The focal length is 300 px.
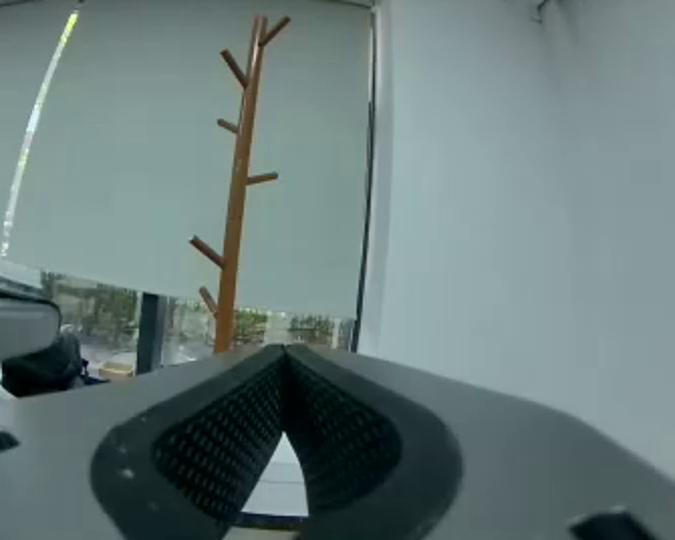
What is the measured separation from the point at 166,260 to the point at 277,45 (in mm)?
1183

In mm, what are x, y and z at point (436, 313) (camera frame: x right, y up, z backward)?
(395, -179, -1246)

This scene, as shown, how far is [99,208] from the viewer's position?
1098 millimetres

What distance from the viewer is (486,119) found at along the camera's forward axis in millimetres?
1264

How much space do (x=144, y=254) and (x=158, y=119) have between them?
25.13 inches

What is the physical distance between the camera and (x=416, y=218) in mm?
1202

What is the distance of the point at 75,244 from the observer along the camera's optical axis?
1.08 metres

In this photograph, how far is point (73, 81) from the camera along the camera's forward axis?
3.255 feet

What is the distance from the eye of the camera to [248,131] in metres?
0.57

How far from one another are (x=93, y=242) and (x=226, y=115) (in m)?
0.86

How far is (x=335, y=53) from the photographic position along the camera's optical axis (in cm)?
128.8

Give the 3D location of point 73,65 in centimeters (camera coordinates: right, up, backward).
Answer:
(-136.9, 102.1, -97.9)

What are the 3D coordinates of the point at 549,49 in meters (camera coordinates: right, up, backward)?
(1.332, 1.204, -1.368)

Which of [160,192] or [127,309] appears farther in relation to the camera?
[127,309]

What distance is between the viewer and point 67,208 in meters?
1.06

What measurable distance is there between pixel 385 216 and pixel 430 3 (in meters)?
1.16

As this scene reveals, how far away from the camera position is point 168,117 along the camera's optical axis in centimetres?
113.6

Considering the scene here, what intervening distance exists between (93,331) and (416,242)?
5.676 feet

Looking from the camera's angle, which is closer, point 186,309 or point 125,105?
point 125,105

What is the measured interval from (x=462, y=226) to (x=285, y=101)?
3.178 feet
